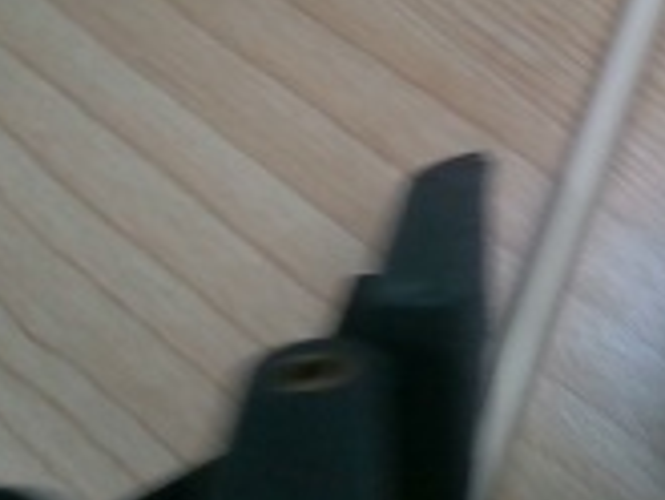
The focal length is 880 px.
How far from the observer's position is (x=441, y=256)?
7.8 cm

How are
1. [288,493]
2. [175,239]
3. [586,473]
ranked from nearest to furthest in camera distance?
[288,493] → [586,473] → [175,239]

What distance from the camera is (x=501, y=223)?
0.381 ft

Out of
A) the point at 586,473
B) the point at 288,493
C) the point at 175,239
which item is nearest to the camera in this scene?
the point at 288,493

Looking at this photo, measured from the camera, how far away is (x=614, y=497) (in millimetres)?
104

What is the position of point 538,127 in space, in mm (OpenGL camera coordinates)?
(28, 17, -119)

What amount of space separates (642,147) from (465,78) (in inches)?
1.07

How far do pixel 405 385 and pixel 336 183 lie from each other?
0.176ft

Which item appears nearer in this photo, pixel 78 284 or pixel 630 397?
pixel 630 397

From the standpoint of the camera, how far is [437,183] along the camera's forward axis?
0.297 feet

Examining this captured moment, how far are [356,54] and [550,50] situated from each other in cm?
2.8

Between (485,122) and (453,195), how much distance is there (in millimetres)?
36

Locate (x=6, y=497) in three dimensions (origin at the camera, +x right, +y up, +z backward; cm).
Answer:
(-2.2, -1.7, -6.9)

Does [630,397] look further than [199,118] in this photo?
No

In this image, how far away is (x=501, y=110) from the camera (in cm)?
12.1

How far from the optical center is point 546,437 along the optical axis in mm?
108

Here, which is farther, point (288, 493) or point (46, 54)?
point (46, 54)

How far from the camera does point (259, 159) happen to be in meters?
0.127

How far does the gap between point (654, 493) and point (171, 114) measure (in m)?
0.084

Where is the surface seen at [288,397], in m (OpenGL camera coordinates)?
(-0.003, -0.011, -0.068)

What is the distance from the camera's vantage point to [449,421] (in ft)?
0.244

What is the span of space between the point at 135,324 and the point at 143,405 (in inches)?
0.42

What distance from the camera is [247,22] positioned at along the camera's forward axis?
0.440ft
